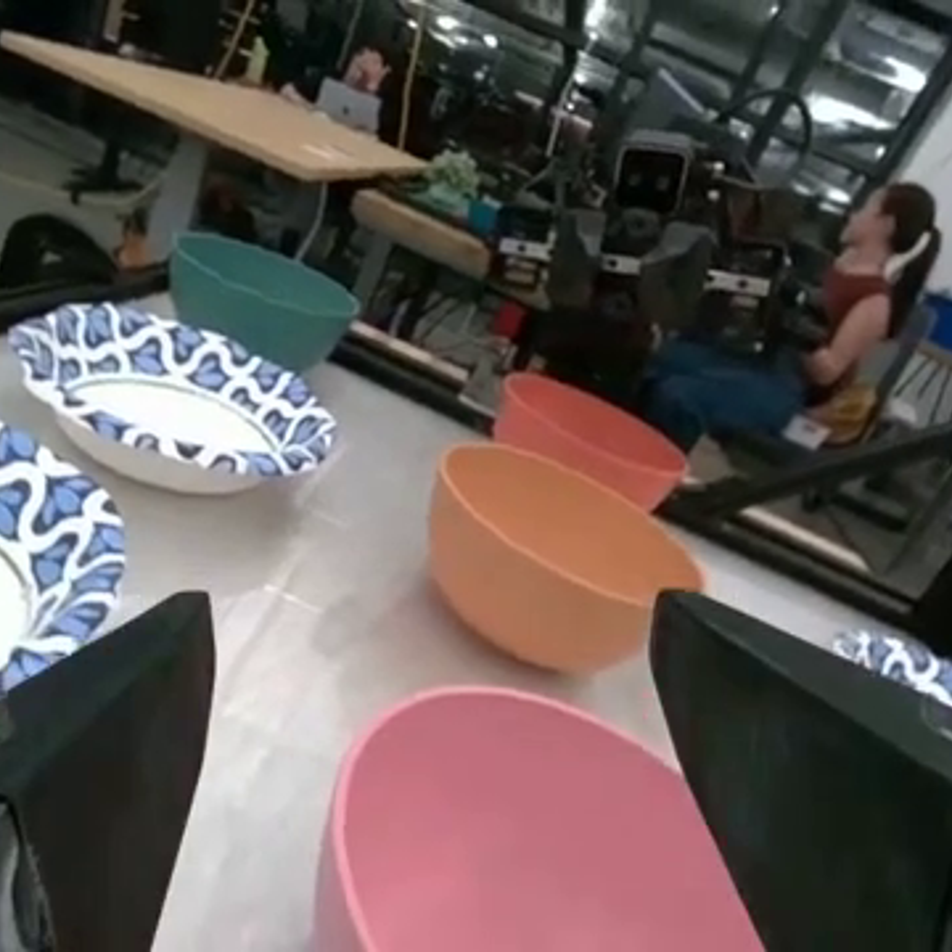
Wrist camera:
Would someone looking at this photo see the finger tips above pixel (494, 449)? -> No.
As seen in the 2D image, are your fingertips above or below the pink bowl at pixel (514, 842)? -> In the 2D image, the fingertips are above the pink bowl at pixel (514, 842).
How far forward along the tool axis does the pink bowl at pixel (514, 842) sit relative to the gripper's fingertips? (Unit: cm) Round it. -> About 12 centimetres along the axis.
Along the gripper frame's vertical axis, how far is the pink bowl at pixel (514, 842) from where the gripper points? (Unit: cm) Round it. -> Move the gripper 14 centimetres down.
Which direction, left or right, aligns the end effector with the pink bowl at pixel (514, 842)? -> Right, judging by the image.
